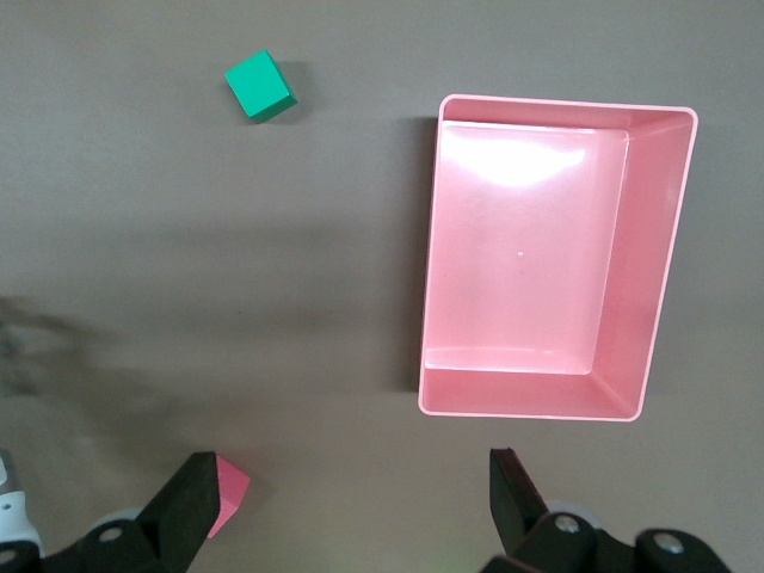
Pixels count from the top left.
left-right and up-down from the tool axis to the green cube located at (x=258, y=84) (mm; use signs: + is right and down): [-111, -226]
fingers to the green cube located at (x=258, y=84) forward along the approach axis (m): 0.319
